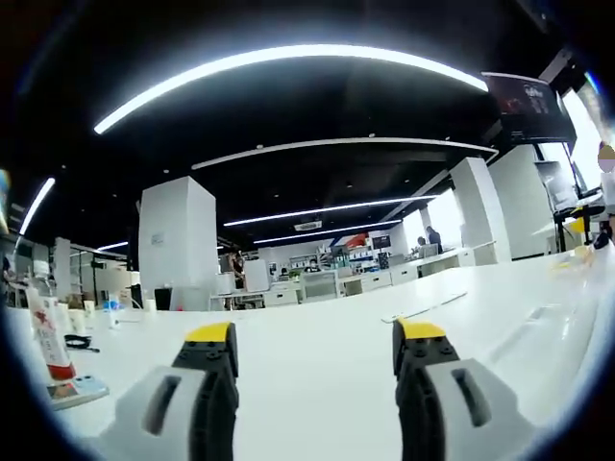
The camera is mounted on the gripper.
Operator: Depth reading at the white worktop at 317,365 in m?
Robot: The camera is 0.29 m from the white worktop at 317,365.
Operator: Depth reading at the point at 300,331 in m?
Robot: The camera is 0.53 m from the point at 300,331.
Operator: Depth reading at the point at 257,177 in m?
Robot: The camera is 3.52 m from the point at 257,177.
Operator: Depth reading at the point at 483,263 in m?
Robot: The camera is 3.03 m from the point at 483,263.
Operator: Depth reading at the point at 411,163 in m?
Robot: The camera is 3.84 m from the point at 411,163.
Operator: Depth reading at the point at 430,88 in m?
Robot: The camera is 1.96 m from the point at 430,88.
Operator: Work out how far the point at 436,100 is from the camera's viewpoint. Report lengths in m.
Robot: About 2.15 m.
